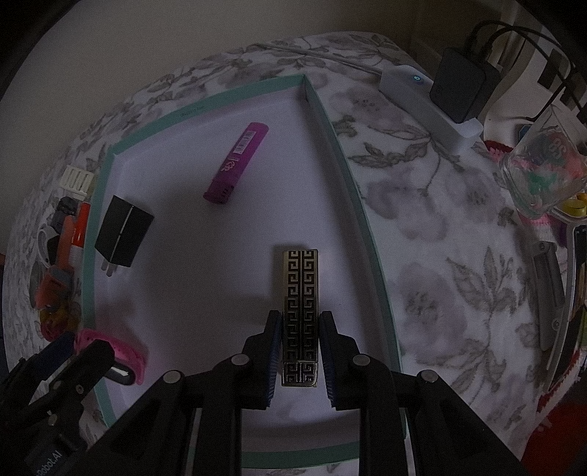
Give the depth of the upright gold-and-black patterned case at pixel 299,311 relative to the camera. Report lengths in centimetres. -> Approx. 12.2 cm.
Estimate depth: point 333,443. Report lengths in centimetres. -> Approx. 11.5 cm.
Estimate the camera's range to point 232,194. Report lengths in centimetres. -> Approx. 16.3 cm.
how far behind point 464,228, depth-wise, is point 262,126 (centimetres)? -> Approx. 2.4 cm.
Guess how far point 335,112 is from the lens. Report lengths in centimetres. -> Approx. 18.0 cm.
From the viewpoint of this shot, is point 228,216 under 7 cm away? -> No.
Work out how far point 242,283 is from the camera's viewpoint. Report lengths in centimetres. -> Approx. 14.6 cm.
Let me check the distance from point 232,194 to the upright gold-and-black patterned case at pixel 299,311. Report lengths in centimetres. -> Approx. 10.2 cm.
